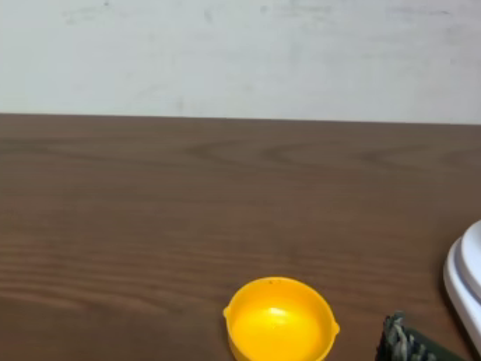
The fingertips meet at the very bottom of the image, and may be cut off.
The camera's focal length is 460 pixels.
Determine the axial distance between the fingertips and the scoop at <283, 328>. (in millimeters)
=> 155
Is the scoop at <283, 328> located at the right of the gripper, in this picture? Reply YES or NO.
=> YES
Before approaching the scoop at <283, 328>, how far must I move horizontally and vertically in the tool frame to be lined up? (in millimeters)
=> right: 64, down: 137
